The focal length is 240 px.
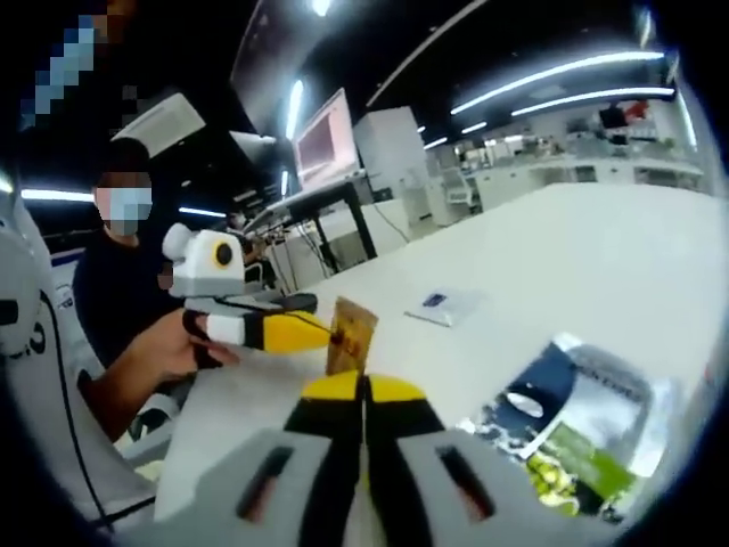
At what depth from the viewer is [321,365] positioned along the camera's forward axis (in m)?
0.214

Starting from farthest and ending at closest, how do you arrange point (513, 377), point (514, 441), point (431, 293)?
point (431, 293) → point (513, 377) → point (514, 441)

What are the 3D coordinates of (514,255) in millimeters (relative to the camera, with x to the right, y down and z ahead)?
(214, -21, 293)

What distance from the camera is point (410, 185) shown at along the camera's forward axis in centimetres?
427.4

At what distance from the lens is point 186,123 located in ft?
5.713

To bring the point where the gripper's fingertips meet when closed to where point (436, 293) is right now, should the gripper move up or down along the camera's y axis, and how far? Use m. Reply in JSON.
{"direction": "up", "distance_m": 0.028}

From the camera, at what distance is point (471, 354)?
0.166 m

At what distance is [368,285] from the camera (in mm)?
372

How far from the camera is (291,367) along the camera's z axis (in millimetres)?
223

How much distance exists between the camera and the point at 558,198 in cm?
48.8

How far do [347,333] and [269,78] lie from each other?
83.9cm

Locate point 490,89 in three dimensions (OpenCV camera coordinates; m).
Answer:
(2.576, -3.690, 3.310)

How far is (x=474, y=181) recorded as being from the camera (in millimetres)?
2745

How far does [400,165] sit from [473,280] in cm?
440.2

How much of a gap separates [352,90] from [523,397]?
172.17 inches

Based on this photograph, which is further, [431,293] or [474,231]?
[474,231]

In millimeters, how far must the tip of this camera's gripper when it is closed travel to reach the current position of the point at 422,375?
55

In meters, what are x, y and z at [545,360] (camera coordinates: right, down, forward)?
(0.126, 0.062, 0.122)

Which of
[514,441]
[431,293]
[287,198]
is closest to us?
[514,441]

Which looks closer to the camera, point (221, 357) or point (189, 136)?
point (221, 357)

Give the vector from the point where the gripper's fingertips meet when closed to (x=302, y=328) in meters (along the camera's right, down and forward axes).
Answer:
(-0.056, -0.013, 0.039)

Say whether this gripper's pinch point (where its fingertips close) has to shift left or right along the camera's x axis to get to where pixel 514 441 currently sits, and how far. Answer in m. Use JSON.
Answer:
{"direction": "right", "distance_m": 0.069}

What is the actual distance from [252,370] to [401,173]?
4491 millimetres

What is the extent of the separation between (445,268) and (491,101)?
18.293 ft

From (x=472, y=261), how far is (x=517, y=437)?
10.73 inches

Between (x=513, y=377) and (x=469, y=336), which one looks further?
(x=469, y=336)

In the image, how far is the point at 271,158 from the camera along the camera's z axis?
4.357 feet
